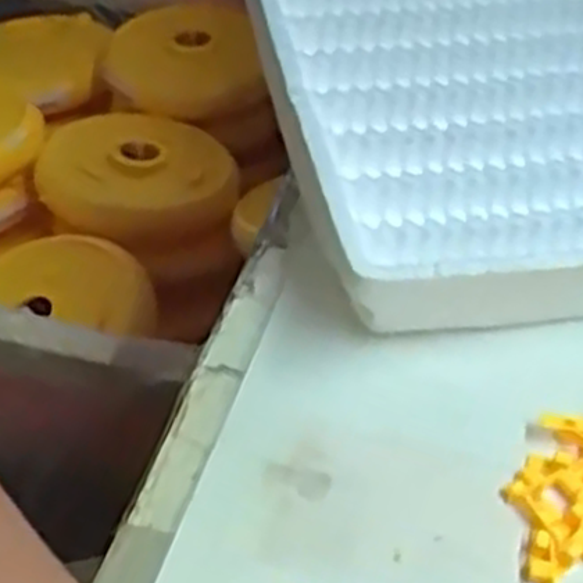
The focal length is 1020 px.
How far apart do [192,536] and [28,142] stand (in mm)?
697

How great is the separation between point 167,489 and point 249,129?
2.306ft

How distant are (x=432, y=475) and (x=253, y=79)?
738 mm

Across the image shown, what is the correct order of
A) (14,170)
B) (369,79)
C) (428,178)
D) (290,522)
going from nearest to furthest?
(290,522)
(428,178)
(369,79)
(14,170)

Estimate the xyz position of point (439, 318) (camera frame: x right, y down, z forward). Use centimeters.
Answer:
(6.5, 1.2, 44.1)

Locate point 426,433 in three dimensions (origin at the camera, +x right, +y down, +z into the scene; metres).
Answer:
(0.057, 0.060, 0.420)

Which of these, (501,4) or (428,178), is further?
(501,4)

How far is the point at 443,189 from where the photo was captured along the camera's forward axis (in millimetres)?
480

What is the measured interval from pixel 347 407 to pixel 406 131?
0.515 ft

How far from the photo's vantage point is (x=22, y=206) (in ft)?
3.270

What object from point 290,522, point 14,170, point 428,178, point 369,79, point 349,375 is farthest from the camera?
point 14,170

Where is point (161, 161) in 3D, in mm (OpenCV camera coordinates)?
(-121, -121, 982)

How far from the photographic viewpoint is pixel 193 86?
1144 mm

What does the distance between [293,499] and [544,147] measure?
0.219 metres

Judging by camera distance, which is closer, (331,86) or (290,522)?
(290,522)

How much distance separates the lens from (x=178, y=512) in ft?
1.320

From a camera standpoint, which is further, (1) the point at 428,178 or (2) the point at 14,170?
(2) the point at 14,170

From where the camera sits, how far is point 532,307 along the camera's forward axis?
0.445m

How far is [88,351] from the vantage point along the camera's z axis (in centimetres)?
64.3

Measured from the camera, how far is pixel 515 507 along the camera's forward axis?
396 millimetres

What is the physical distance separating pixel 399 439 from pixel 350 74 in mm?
212

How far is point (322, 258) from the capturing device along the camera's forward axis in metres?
0.481

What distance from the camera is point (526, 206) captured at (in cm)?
47.9
